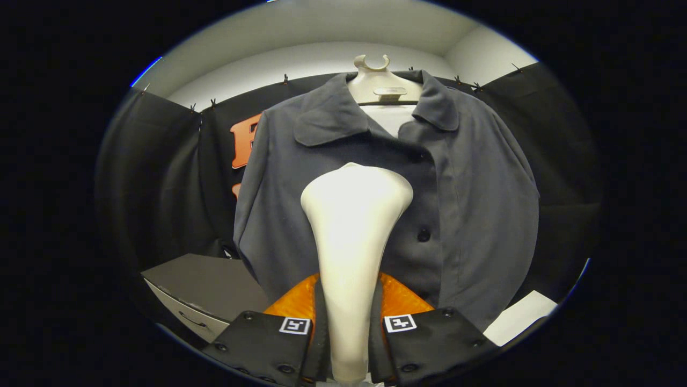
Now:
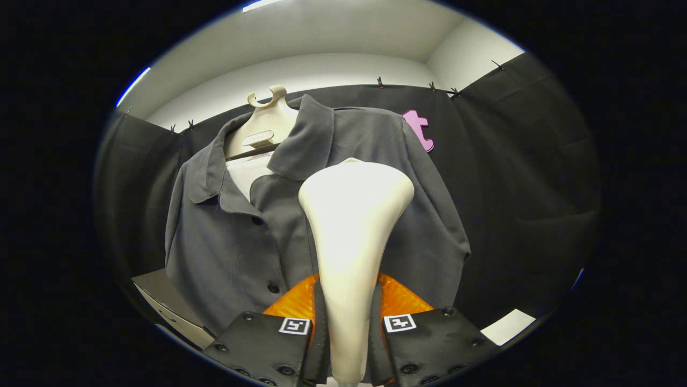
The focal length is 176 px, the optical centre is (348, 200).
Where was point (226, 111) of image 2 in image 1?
[249, 91]
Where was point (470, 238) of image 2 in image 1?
hidden
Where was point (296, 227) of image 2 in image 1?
[449, 167]
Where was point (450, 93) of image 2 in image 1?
[473, 87]
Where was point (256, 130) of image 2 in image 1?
[375, 87]
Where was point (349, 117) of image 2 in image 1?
[455, 95]
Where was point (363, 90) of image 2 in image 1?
hidden
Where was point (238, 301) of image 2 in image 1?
hidden
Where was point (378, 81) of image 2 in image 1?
[408, 70]
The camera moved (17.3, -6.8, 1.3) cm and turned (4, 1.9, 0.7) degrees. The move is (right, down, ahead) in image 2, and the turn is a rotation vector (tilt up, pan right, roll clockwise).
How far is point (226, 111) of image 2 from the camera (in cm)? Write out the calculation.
Match in image 1: (249, 91)
Lens distortion: too large to triangulate
Estimated depth ≈ 85.6 cm
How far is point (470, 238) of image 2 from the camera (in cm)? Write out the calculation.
Match in image 1: hidden, so can't triangulate
Estimated depth ≈ 82.2 cm
